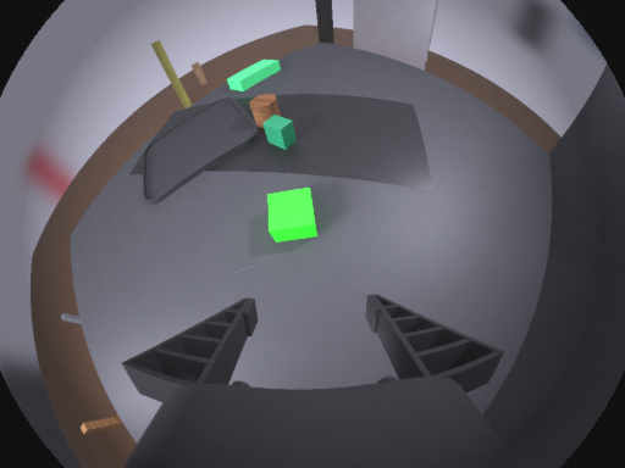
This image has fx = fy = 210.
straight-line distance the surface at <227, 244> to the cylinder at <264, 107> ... 258 mm
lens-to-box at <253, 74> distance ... 460 mm
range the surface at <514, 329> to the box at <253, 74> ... 799 mm
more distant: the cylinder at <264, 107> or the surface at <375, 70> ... The surface at <375, 70>
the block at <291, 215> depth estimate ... 253 mm
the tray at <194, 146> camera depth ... 388 mm
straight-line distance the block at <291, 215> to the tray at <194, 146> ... 317 mm
